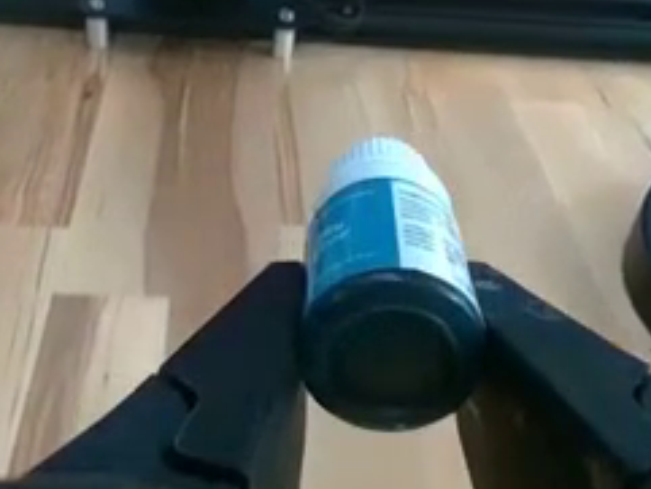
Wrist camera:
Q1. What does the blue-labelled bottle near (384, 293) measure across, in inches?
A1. roughly 0.7 inches

